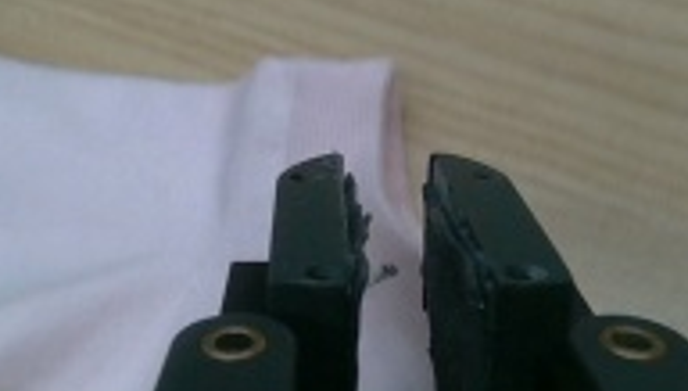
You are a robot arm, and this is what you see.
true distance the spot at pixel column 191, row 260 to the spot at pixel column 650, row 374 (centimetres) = 9.1
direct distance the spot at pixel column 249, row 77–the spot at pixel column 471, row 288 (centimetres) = 9.7
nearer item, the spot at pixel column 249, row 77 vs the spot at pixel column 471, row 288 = spot at pixel column 471, row 288
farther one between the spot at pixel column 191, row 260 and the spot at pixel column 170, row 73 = spot at pixel column 170, row 73
